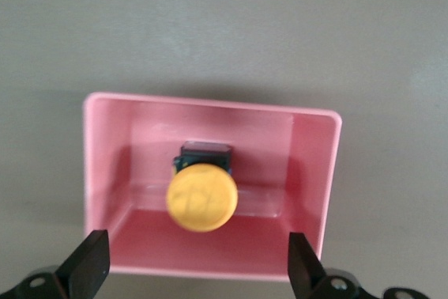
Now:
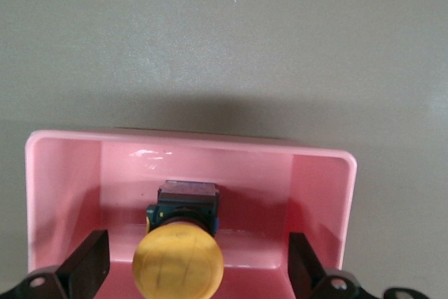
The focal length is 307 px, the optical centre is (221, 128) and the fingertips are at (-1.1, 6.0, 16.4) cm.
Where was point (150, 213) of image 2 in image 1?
[176, 162]
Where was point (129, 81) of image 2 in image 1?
[155, 57]
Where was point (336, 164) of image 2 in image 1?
[325, 122]
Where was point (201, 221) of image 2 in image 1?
[219, 165]
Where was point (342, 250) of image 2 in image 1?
[328, 193]
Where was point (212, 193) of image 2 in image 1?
[225, 150]
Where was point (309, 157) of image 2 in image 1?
[303, 116]
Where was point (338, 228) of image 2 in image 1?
[325, 176]
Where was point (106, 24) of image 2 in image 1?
[135, 8]
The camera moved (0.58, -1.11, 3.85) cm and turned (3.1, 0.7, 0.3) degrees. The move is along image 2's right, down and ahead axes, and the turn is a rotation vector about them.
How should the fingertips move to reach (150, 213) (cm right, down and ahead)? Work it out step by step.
Same point in image 1: (176, 162)
Lens distortion: small
With the camera's turn undone = (176, 162) rotated by (-3.1, -0.7, -0.3) degrees = (172, 179)
Shift in y = 179 − 213 = -34 px
Pixels from centre = 179 − 128 = 51 px
Depth = (focal length × move down − pixels from centre × move ahead) / shift = (307 × (-1.11) − 51 × 3.85) / (-34) = (-340.77 − 196.35) / (-34) = -537.12 / (-34) = 15.8 cm
Right of the camera = (x − centre x) × depth / focal length = (150 − 221) × 15.8 / 307 = -3.7 cm
Down from the camera = (y − centre y) × depth / focal length = (213 − 128) × 15.8 / 307 = 4.4 cm
Offset = (right, down, depth) − fingertips = (-3.7, 4.4, 15.8) − (-1.1, 6.0, 16.4) = (-2.6, -1.6, -0.6) cm
Would the fingertips close on that exact spot? maybe
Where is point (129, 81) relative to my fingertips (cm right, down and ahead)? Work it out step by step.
Same point in image 1: (155, 57)
Lens distortion: small
With the camera's turn undone = (155, 57) rotated by (-3.1, -0.7, -0.3) degrees = (151, 74)
Shift in x = 151 − 129 = 22 px
Pixels from centre = 151 − 221 = -70 px
Depth = (focal length × move right − pixels from centre × move ahead) / shift = (307 × 0.58 − (-70) × 3.85) / 22 = (178.06 − (-269.5)) / 22 = 447.56 / 22 = 20.3 cm
Right of the camera = (x − centre x) × depth / focal length = (129 − 221) × 20.3 / 307 = -6.1 cm
Down from the camera = (y − centre y) × depth / focal length = (81 − 128) × 20.3 / 307 = -3.1 cm
Offset = (right, down, depth) − fingertips = (-6.1, -3.1, 20.3) − (-1.1, 6.0, 16.4) = (-5.0, -9.1, 3.9) cm
Would the fingertips close on that exact spot? no
